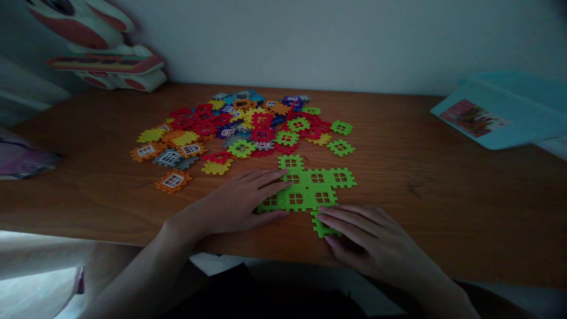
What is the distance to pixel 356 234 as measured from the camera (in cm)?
17.8

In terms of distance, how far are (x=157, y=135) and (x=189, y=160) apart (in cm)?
13.0

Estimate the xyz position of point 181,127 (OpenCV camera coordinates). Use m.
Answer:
(-0.244, -0.091, 0.341)

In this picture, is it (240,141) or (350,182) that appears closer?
(350,182)

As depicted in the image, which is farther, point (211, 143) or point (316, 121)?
point (316, 121)

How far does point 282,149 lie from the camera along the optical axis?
1.043ft

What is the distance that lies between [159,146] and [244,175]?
22.7 cm

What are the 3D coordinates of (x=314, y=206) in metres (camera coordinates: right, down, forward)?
(0.060, 0.118, 0.240)

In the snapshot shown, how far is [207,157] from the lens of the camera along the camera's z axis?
0.975ft

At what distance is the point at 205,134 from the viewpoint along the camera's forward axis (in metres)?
0.34

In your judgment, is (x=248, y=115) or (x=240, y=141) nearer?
(x=240, y=141)

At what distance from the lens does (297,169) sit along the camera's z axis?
0.937ft

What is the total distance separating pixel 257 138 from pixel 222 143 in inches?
3.29

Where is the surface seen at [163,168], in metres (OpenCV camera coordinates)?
(-0.234, 0.037, 0.278)

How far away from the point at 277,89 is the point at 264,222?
1.924 ft

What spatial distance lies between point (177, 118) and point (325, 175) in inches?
16.57

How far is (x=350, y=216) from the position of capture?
198mm

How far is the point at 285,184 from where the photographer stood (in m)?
0.24

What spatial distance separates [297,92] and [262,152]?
0.39 metres

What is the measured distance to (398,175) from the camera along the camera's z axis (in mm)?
280

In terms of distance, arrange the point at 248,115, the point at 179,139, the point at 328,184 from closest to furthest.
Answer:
the point at 328,184
the point at 179,139
the point at 248,115

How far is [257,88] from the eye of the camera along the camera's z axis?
0.55 m

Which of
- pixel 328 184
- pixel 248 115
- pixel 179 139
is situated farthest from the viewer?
pixel 248 115
